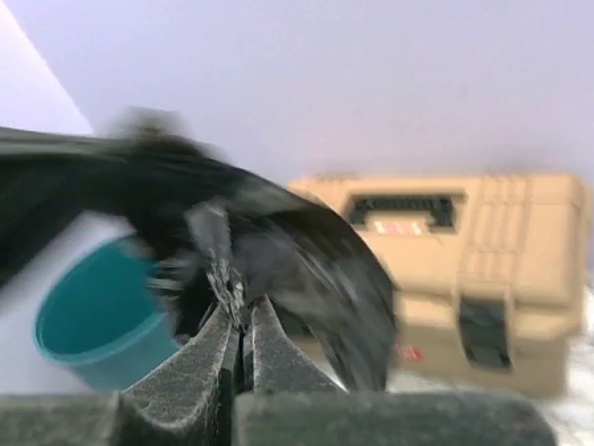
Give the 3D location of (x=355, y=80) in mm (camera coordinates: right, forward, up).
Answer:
(78, 714, 194)

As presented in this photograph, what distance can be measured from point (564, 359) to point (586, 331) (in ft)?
0.389

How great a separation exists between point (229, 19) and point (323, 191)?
0.889ft

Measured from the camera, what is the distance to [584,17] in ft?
1.872

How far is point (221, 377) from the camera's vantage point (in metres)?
0.085

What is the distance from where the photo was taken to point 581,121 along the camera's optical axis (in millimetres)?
655

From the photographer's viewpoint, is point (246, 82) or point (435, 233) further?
point (246, 82)

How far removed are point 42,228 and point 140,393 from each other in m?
0.139

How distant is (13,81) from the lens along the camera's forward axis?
0.822 metres

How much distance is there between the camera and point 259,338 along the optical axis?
10.5cm

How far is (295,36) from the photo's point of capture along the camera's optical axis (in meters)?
0.694

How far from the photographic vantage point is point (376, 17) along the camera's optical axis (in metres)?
0.642

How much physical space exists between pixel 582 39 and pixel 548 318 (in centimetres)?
30.8

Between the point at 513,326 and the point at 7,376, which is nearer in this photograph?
the point at 513,326

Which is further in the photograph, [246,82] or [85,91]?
[85,91]

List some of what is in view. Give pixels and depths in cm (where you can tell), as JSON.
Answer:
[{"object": "trash bin", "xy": [102, 311], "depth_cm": 82.1}, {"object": "film", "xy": [300, 260]}]

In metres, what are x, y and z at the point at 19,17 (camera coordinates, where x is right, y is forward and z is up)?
(-0.454, 0.825, 0.335)

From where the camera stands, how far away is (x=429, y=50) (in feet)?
2.141
